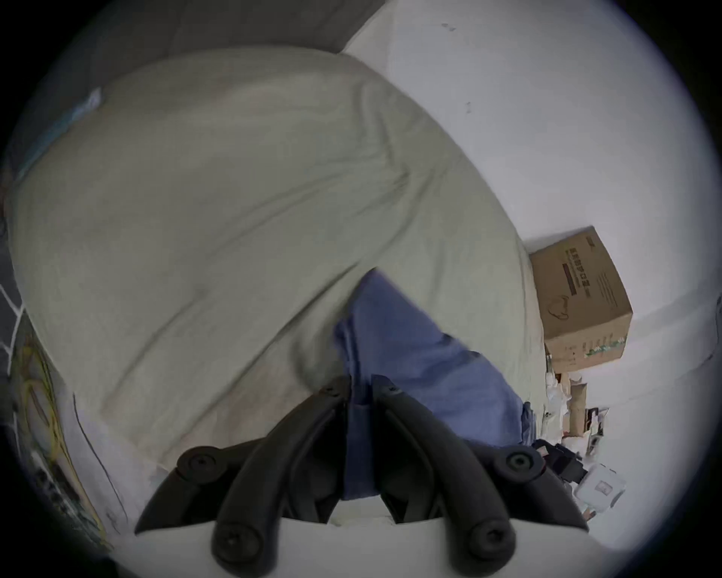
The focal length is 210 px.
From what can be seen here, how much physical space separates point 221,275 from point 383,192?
21.7 cm

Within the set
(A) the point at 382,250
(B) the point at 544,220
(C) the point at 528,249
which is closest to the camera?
(A) the point at 382,250

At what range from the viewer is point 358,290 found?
18.6cm

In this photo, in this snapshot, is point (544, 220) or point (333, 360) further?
point (544, 220)

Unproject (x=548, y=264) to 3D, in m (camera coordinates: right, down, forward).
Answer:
(1.080, -0.146, 0.922)

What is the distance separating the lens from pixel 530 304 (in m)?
0.67

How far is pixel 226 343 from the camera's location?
0.12 m

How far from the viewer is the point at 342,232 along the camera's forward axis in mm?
199

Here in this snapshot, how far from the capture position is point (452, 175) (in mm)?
494

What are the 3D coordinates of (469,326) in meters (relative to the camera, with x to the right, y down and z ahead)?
(0.161, 0.055, 0.292)

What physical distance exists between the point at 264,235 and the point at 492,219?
2.355ft

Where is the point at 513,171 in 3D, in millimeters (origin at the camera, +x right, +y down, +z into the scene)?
(740, -580, 767)

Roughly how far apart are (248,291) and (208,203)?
3.12 inches

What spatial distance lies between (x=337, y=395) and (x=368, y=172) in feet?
0.87

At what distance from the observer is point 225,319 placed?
0.396 ft

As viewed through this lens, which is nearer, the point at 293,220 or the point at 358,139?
the point at 293,220

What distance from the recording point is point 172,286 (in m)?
0.10

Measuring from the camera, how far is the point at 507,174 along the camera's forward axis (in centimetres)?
79.3

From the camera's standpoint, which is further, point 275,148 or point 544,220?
point 544,220

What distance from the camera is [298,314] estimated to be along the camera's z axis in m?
0.15

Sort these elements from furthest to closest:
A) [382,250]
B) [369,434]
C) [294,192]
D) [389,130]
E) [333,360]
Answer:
[389,130], [382,250], [294,192], [333,360], [369,434]

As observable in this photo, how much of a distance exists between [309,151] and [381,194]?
0.10 metres

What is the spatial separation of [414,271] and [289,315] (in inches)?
6.20
